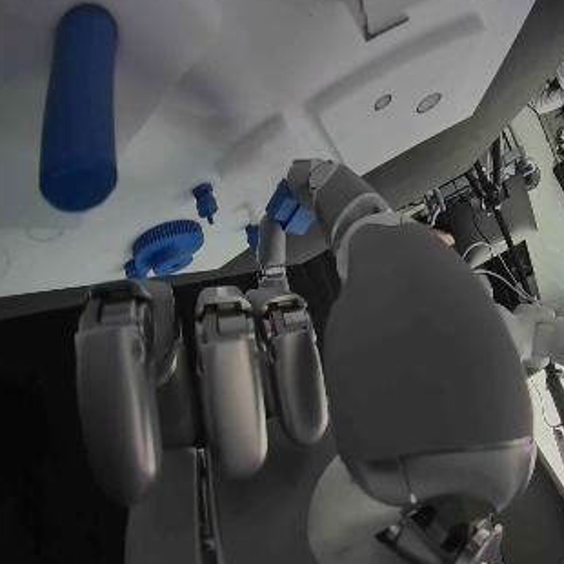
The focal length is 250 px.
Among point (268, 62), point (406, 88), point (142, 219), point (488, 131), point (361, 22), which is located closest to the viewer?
point (361, 22)

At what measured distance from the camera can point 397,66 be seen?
4.04 inches

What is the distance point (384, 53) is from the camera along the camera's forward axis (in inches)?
3.95

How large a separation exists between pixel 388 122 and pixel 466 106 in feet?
0.373

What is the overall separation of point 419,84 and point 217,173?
14.3 centimetres

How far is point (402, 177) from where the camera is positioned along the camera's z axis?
374 mm

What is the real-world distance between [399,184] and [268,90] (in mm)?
387

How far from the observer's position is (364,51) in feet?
0.318

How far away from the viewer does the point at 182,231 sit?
0.609ft

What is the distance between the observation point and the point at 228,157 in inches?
5.55

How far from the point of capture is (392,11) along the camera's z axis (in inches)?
2.27

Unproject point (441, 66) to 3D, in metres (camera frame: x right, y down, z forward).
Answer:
(0.095, -0.110, 0.105)

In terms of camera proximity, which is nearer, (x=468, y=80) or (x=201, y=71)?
(x=201, y=71)

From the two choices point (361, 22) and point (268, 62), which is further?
point (268, 62)

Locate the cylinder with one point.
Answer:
(77, 104)

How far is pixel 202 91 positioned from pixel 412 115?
6.41 inches

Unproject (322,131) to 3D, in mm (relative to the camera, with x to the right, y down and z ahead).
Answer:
(26, -82, 151)

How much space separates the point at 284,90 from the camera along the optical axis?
0.357 ft
